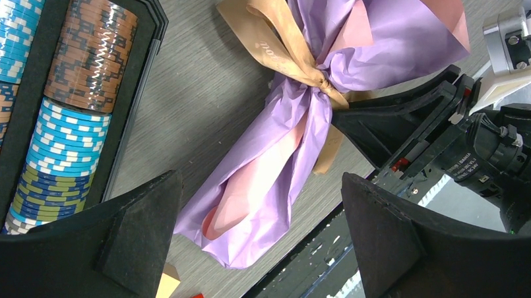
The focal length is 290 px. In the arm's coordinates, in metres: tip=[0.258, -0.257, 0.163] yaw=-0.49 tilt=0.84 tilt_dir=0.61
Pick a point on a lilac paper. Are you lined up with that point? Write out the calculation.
Lilac paper: at (416, 47)
Spot straight below the gripper: (194, 139)
Error right in the image ≈ 0.182 m
Error up in the image ≈ 0.086 m
Image right, in the arm's axes = (cos(yaw), sin(yaw)) = (cos(-0.49), sin(-0.49)) = (0.882, -0.471)
Image up, in the arm's axes = (-sin(yaw), cos(yaw)) = (0.471, 0.882)
Move = error right × image right + error up × image up = 0.182 × (0.882, -0.471) + 0.086 × (0.471, 0.882) = (0.201, -0.010) m
New position = tip + move = (0.258, -0.257) + (0.201, -0.010) = (0.459, -0.267) m
Length of the move = √(0.201² + (-0.010)²) = 0.201 m
Lined up (within 0.02 m)? 0.201 ≥ 0.02, so no
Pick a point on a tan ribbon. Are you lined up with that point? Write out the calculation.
Tan ribbon: at (258, 11)
Spot straight below the gripper: (194, 139)
Error right in the image ≈ 0.037 m
Error up in the image ≈ 0.106 m
Image right, in the arm's axes = (cos(yaw), sin(yaw)) = (cos(-0.49), sin(-0.49)) = (0.882, -0.471)
Image up, in the arm's axes = (-sin(yaw), cos(yaw)) = (0.471, 0.882)
Move = error right × image right + error up × image up = 0.037 × (0.882, -0.471) + 0.106 × (0.471, 0.882) = (0.083, 0.076) m
New position = tip + move = (0.258, -0.257) + (0.083, 0.076) = (0.341, -0.181) m
Length of the move = √(0.083² + 0.076²) = 0.113 m
Lined up (within 0.02 m)? 0.113 ≥ 0.02, so no
